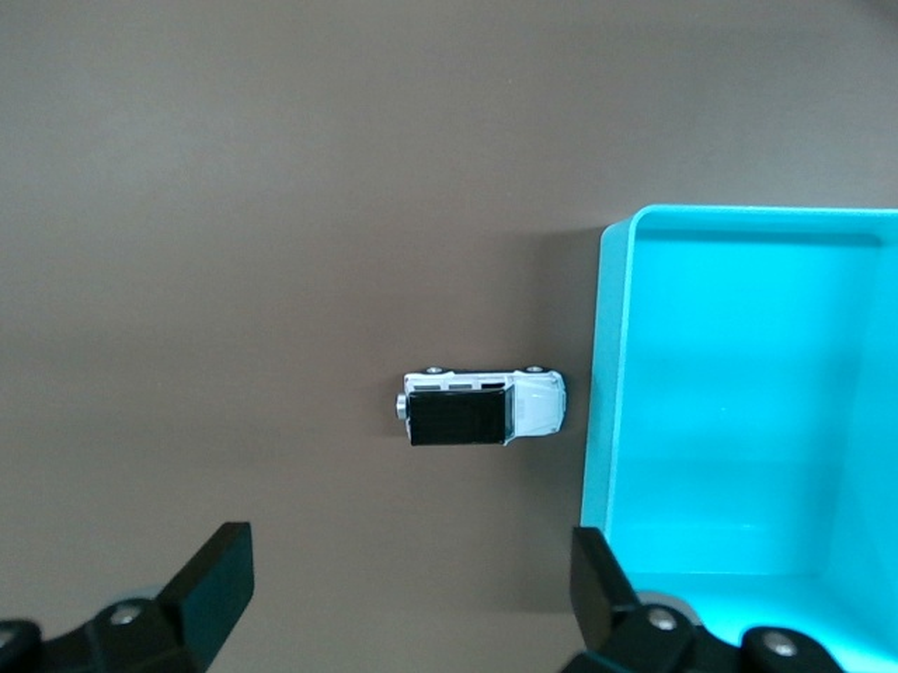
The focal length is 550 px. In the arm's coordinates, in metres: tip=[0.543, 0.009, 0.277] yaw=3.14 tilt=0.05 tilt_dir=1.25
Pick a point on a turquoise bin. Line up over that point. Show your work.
Turquoise bin: pixel (740, 477)
Spot straight below the gripper: (440, 356)
Offset right in the picture: about 0.252 m
Offset up in the picture: about -0.110 m
Picture right, in the arm's axes = (cos(yaw), sin(yaw)) = (cos(3.14), sin(3.14)) = (-1.000, 0.002)
Picture up, in the arm's axes = (-sin(yaw), cos(yaw)) = (-0.002, -1.000)
Move = offset right * picture right + offset up * picture up = 0.252 * (-1.000, 0.002) + (-0.110) * (-0.002, -1.000) = (-0.252, 0.111) m
Target = tip + move = (0.543, 0.009) + (-0.252, 0.111) = (0.291, 0.120) m
Distance to move = sqrt((-0.252)^2 + 0.111^2) = 0.275 m
Lined up before the move (within 0.02 m)? 0.275 >= 0.02, so no
